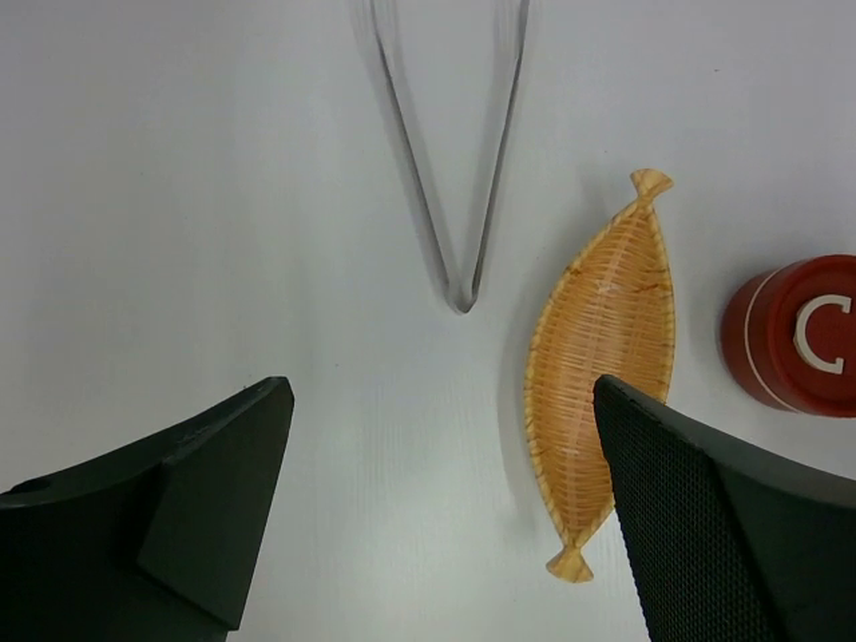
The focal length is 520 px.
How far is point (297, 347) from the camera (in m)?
0.403
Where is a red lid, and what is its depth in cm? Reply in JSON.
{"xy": [812, 313], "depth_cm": 36.5}
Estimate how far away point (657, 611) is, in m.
0.106
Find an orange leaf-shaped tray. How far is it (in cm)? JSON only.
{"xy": [607, 317], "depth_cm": 40.9}
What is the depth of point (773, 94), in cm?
45.0
